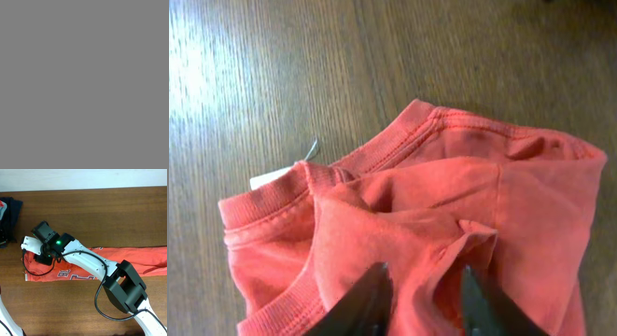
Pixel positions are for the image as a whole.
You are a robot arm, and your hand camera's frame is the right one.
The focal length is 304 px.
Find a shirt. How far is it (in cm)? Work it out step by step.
Pixel: (521, 188)
Edge pixels: (221, 217), (593, 217)
Size in pixels = 593 - 221 = 372 px
Real size ~ 17.0 cm
Distance = focal length * real size / size in pixels = 304 * 17.0 / 372 = 13.9 cm
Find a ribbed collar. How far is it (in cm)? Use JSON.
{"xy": [270, 210], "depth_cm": 14.3}
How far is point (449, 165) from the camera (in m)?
0.136
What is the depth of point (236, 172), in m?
0.173
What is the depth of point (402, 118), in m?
0.176
